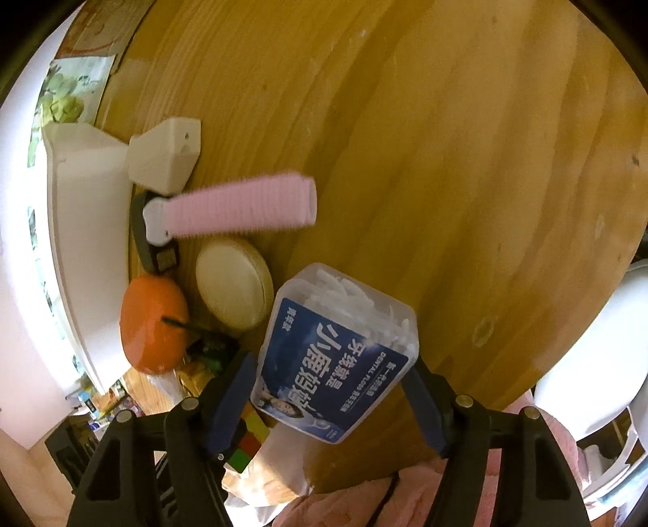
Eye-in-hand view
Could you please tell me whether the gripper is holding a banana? No, the gripper is not holding a banana.
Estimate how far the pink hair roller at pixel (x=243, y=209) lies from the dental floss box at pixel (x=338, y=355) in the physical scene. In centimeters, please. 7.3 centimeters
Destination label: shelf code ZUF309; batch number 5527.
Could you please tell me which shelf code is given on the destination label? The shelf code is ZUF309.
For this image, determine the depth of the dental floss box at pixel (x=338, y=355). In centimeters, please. 9.4 centimeters
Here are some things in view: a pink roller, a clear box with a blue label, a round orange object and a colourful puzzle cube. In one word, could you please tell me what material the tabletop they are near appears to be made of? Wood
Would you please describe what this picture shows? A dark gripper reaches towards a round wooden table holding a clear box with a blue label, a pink roller, a round orange object, a beige disc and other small items.
